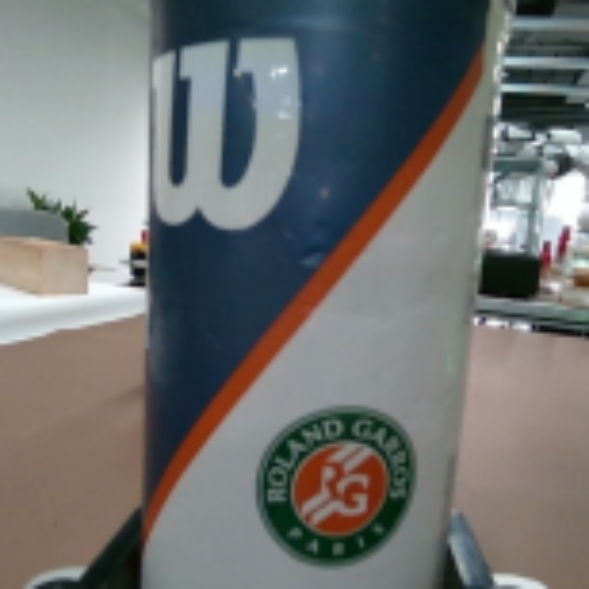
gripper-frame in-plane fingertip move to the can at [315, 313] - right 0.7 cm, up 7.2 cm
